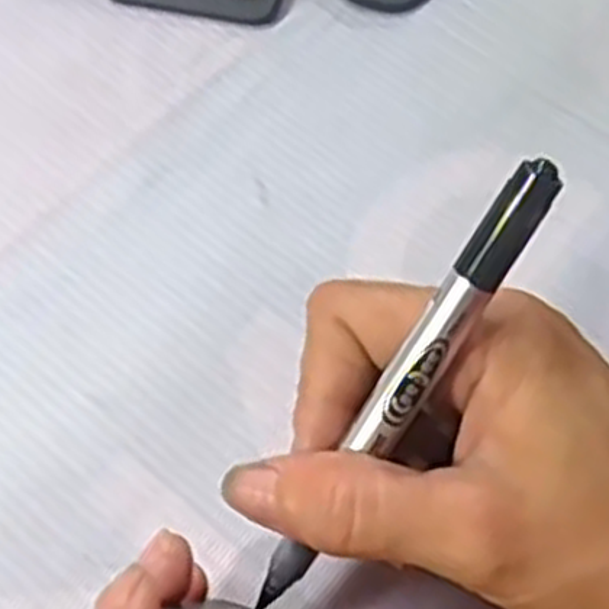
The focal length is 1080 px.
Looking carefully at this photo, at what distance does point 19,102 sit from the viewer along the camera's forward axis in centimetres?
34.1

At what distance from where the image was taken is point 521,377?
8.87 inches

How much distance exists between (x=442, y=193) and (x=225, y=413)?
0.312 feet

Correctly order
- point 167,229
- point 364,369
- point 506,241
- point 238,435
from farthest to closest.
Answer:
point 167,229 > point 238,435 > point 364,369 > point 506,241

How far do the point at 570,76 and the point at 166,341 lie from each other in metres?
0.158

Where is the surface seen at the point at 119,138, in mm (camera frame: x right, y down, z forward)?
(-57, -51, 334)

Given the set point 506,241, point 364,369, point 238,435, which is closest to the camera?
point 506,241

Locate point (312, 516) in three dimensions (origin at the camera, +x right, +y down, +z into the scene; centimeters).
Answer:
(0.2, 4.4, 22.6)

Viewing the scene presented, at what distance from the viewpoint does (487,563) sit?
0.714 ft

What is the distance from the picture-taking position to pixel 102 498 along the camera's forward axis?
0.928 feet

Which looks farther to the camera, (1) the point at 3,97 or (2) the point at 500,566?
(1) the point at 3,97

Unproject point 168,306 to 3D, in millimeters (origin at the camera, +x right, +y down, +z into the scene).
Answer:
(-39, 1, 309)

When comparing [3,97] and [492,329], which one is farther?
[3,97]

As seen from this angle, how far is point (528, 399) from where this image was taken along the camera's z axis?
8.81 inches

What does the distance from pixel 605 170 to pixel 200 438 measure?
0.148 meters

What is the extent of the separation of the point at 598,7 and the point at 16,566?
0.837ft

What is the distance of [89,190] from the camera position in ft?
1.066

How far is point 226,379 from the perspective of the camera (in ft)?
0.980

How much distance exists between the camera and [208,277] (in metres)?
0.314

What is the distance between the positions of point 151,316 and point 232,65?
91 mm

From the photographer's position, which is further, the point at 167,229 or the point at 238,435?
the point at 167,229

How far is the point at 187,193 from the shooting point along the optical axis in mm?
326

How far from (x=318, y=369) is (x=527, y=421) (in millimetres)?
47
